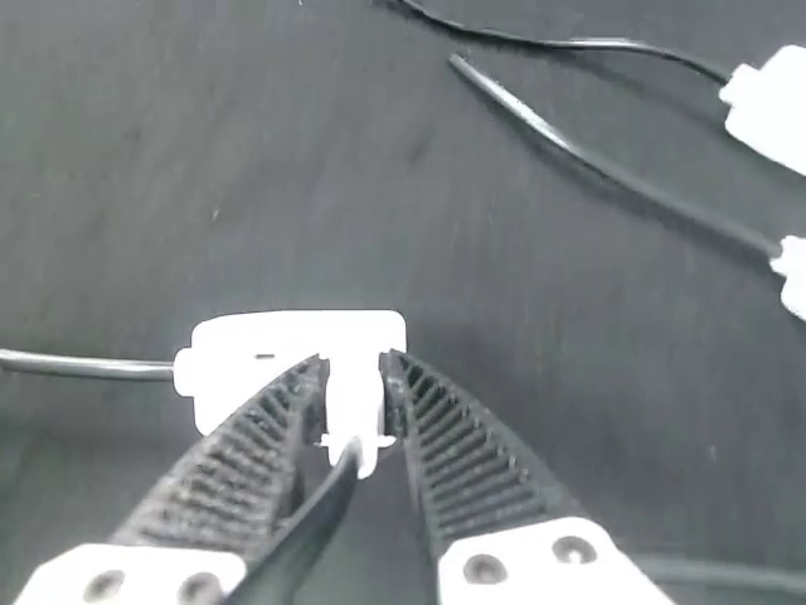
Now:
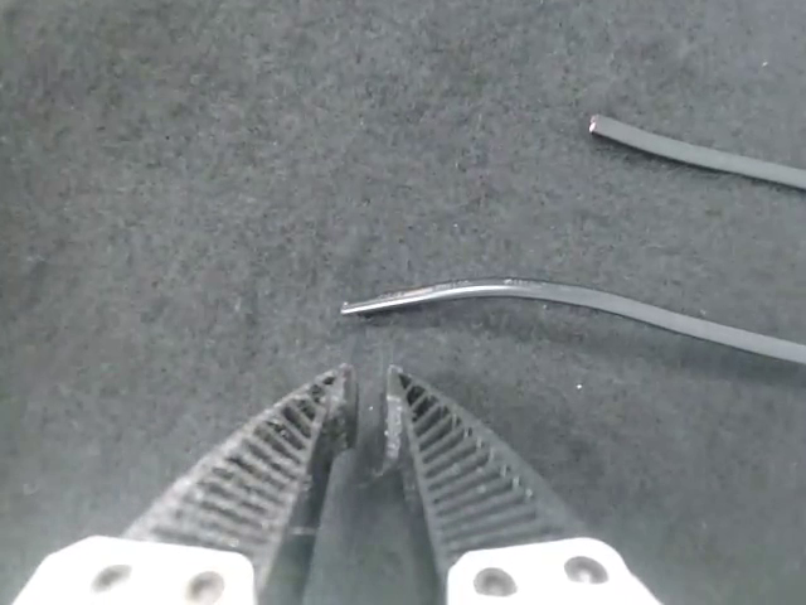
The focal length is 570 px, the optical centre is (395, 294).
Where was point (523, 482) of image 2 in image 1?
moved
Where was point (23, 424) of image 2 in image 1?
out of view
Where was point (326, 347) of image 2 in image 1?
out of view
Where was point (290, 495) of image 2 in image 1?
moved
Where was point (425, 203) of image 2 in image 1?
out of view
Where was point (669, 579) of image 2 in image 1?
out of view
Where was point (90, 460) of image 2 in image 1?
out of view
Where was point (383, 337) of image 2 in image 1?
out of view
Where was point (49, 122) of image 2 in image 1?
hidden
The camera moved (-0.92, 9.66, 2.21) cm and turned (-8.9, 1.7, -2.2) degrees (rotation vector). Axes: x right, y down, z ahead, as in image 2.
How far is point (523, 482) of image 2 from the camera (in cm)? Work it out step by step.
In image 1: it moved, so can't triangulate
Estimated depth ≈ 9.1 cm
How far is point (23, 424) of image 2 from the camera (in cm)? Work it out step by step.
In image 1: out of view, so can't triangulate
Estimated depth ≈ 13.9 cm
